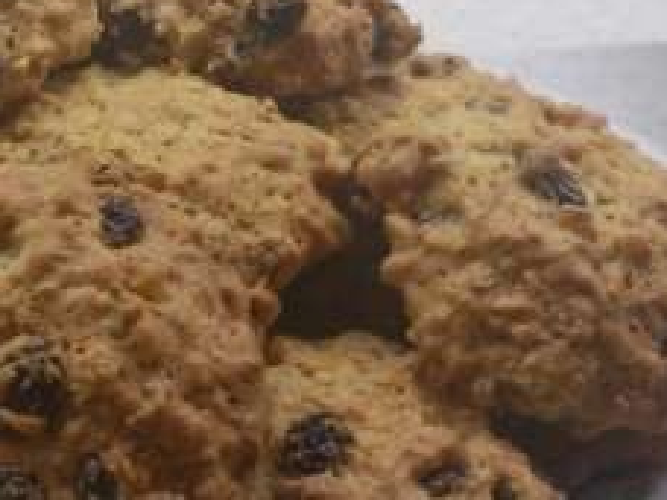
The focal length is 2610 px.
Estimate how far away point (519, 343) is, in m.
0.38
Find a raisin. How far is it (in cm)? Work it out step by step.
Location: (24, 387)
Edge pixels: (16, 431), (36, 337)
Span in pixels = sqrt((36 - 16)^2 + (431 - 337)^2) = 96 px
Real span ≈ 1.3 cm
Distance from the camera = focal length * real span / span in pixels = 2610 * 1.3 / 96 = 35.3 cm
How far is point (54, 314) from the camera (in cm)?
36.2
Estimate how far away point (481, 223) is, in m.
0.39
